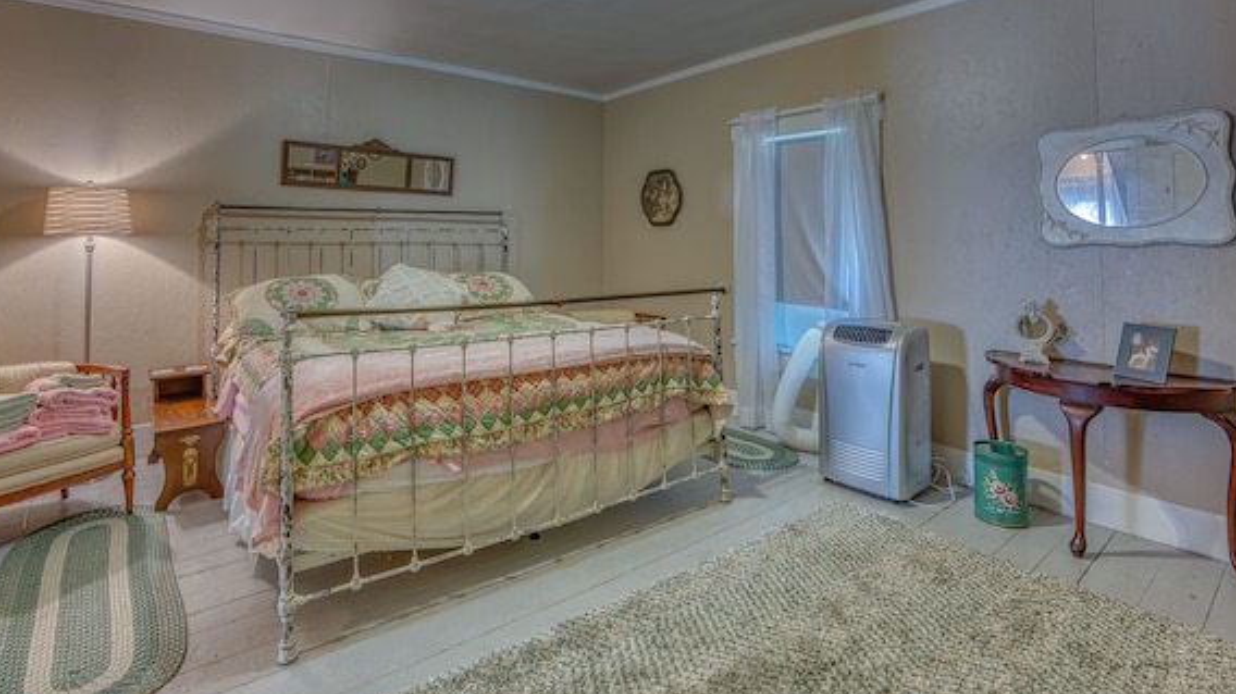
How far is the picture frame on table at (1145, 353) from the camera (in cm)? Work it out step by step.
Opposite edges: (1150, 323), (1139, 380)
True size: about 24.7 cm
Apparent size = sqrt((1150 - 1139)^2 + (380 - 323)^2) = 58 px
Focal length: about 600 px
Depth = focal length * true size / apparent size = 600 * 24.7 / 58 = 255.5 cm
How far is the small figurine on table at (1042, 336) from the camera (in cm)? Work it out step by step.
Opposite edges: (1038, 301), (1038, 365)
True size: about 31.4 cm
Apparent size = 365 - 301 = 64 px
Depth = focal length * true size / apparent size = 600 * 31.4 / 64 = 294.4 cm
